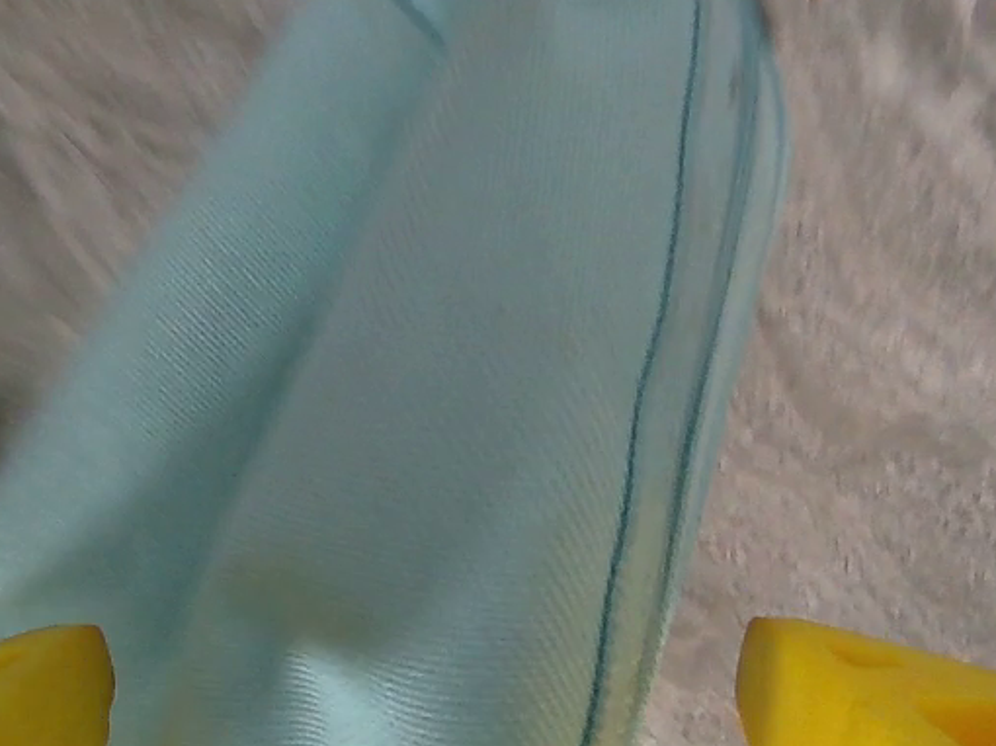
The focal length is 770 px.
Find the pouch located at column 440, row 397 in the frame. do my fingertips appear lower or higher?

The fingertips are lower in the frame.

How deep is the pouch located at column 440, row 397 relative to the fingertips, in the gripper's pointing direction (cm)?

Still 3.5 cm.

